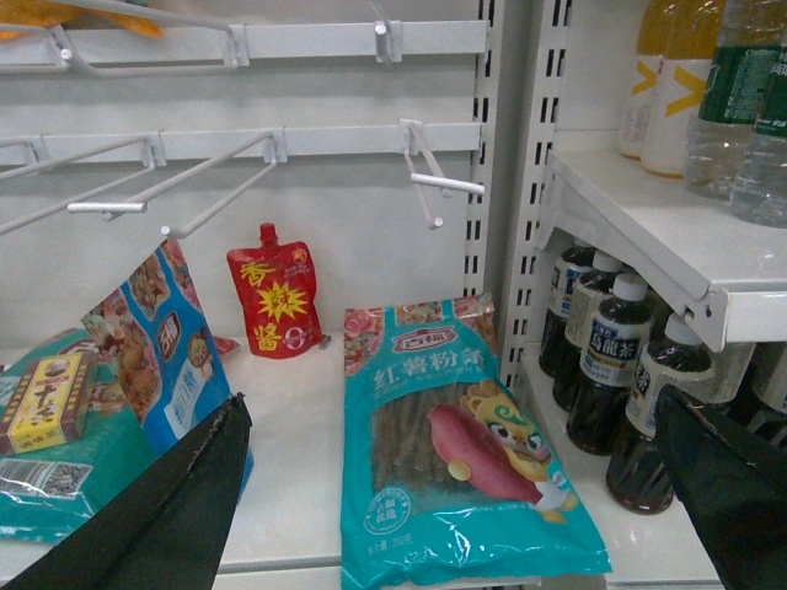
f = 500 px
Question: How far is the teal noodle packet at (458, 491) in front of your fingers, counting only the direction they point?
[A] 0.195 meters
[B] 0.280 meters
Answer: A

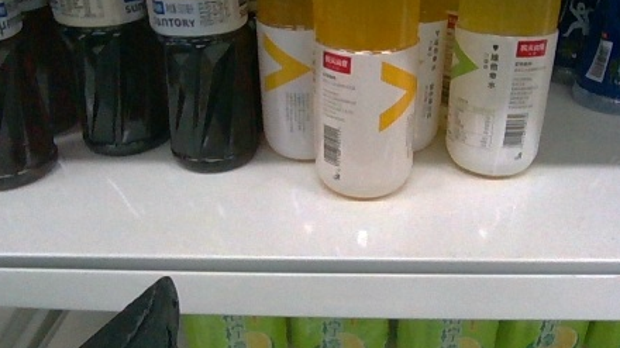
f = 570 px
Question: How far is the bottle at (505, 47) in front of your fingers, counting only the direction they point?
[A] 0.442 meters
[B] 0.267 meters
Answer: B

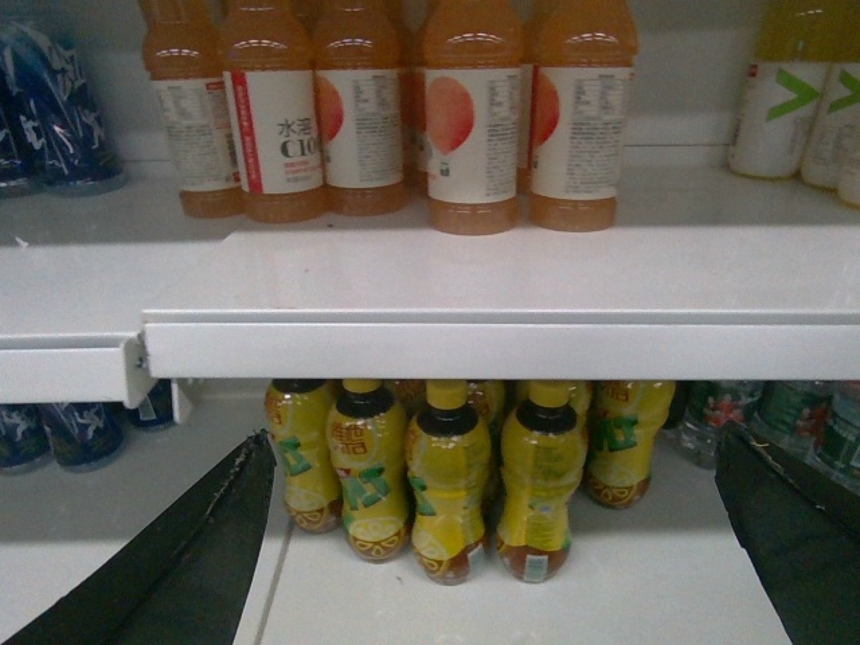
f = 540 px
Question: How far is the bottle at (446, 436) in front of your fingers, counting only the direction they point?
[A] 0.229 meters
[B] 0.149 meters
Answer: A

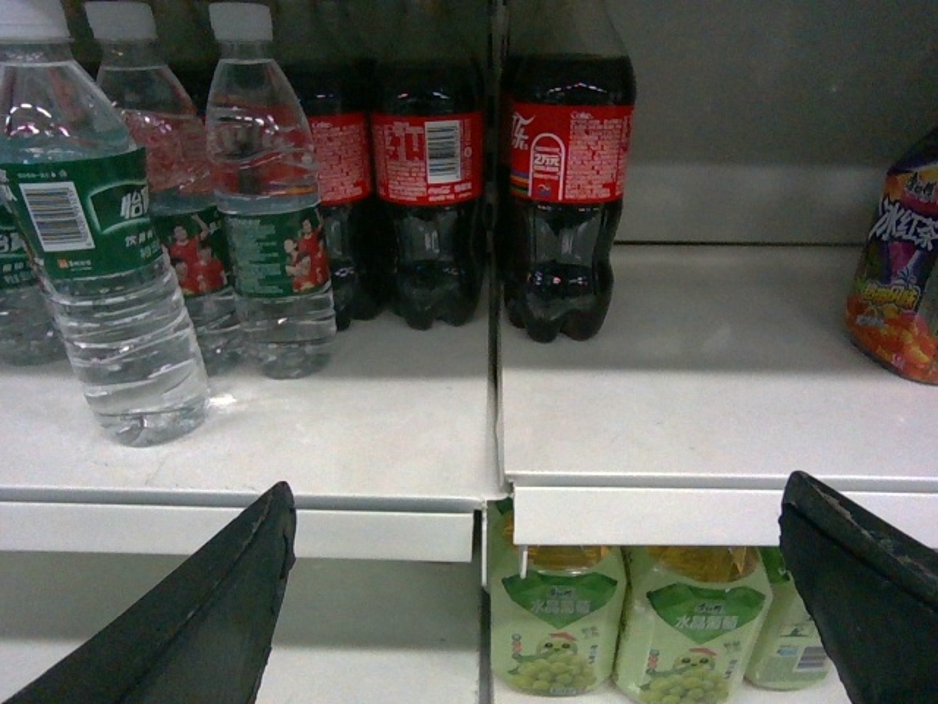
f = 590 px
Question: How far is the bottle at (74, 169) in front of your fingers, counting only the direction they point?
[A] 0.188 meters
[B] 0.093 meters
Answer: A

